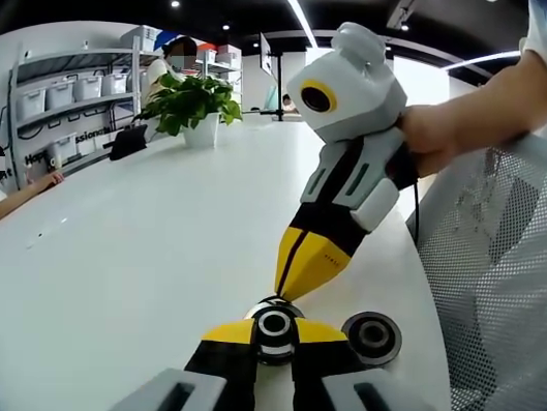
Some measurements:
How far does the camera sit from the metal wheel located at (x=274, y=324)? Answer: Estimated at 12.0 centimeters.
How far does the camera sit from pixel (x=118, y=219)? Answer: Estimated at 28.4 centimeters.
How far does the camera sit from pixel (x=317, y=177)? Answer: Estimated at 16.7 centimeters.
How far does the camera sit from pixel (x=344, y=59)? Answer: Estimated at 12.2 centimeters.
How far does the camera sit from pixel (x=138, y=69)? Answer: Estimated at 173.6 centimeters.
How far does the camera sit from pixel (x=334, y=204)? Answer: Estimated at 13.7 centimeters.
